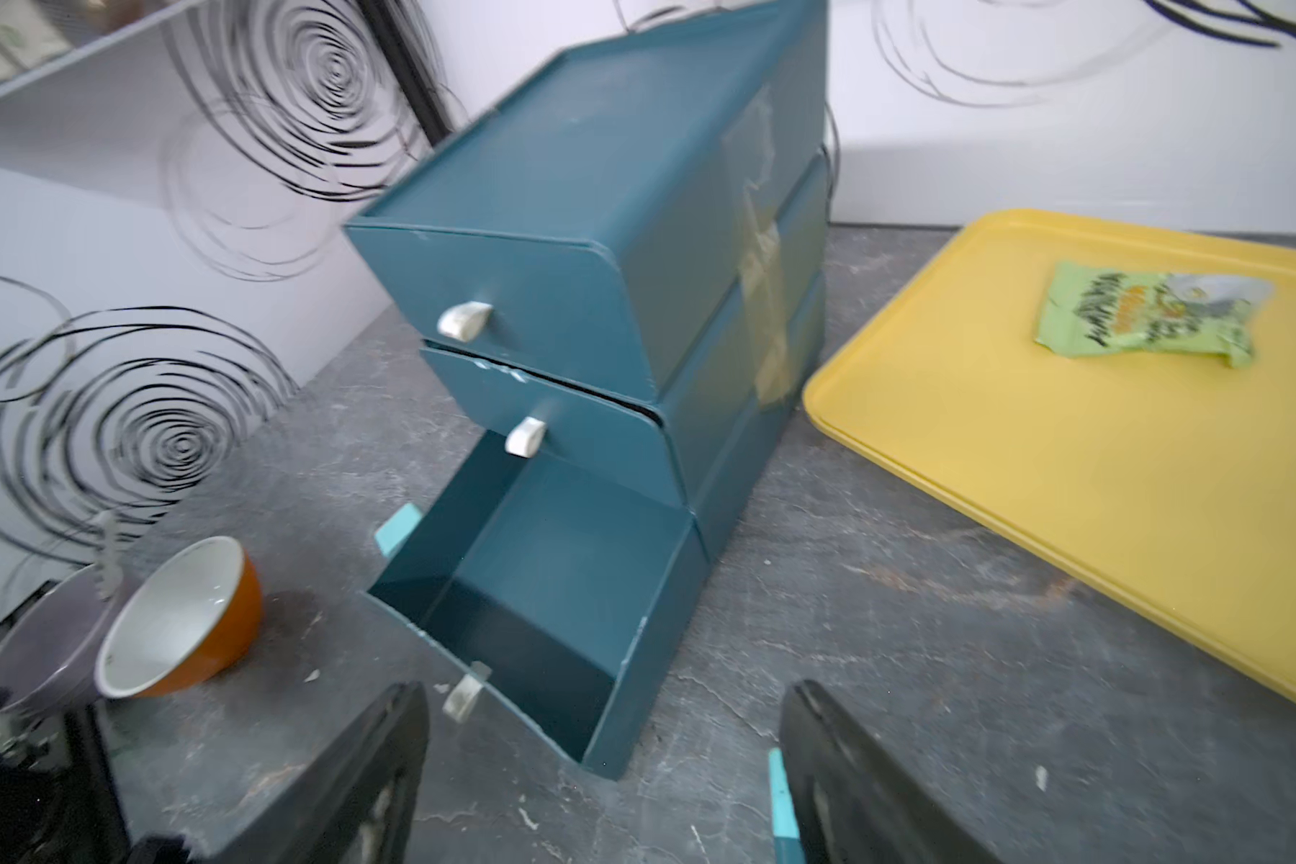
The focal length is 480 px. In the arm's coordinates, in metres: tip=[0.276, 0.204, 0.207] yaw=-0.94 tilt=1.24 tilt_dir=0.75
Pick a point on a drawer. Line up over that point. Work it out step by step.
Drawer: at (571, 217)
Going straight down, the gripper lands at: (741, 833)
Offset right in the picture ≈ -0.004 m
Offset up in the picture ≈ 0.142 m
Picture right, in the arm's axes = (cos(yaw), sin(yaw)) = (cos(-0.94), sin(-0.94)) = (0.590, -0.808)
Picture up, in the arm's axes = (-sin(yaw), cos(yaw)) = (0.808, 0.590)
Move = offset right × picture right + offset up × picture up = -0.004 × (0.590, -0.808) + 0.142 × (0.808, 0.590) = (0.112, 0.087) m
Goal = tip + move = (0.276, 0.204) + (0.112, 0.087) = (0.388, 0.291) m
Length of the move = √(0.112² + 0.087²) = 0.142 m
Lined up before moving (within 0.02 m)? 0.142 ≥ 0.02, so no
